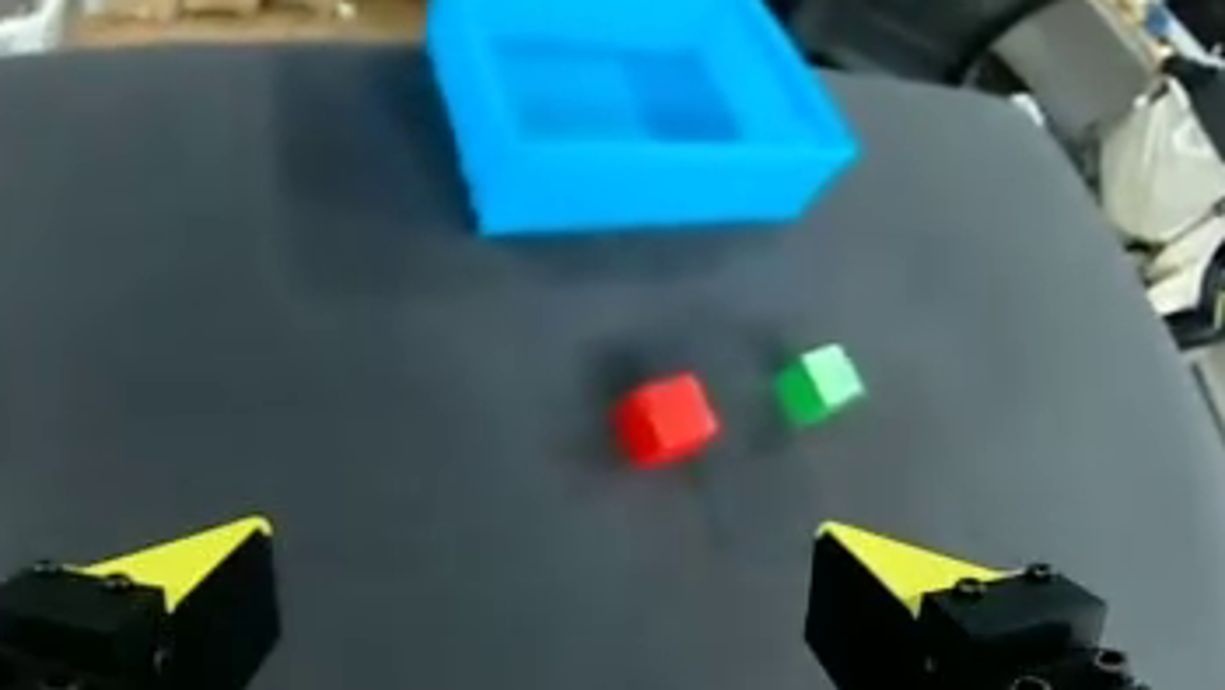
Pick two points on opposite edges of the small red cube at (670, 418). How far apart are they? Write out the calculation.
Physical span ≈ 4.1 cm
Edge pixels: (622, 435), (708, 406)
Span in the image = √((708 − 622)² + (435 − 406)²) = 91 px
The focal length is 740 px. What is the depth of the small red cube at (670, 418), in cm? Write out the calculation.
Distance = focal length × physical span / span in the image = 740 × 4.1 / 91 = 33.3 cm
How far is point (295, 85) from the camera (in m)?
0.396
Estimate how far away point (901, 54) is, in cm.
133.0
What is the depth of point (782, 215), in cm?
45.3
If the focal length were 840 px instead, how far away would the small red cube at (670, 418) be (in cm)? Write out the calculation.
Distance = focal length × physical span / span in the image = 840 × 4.1 / 91 = 37.8 cm
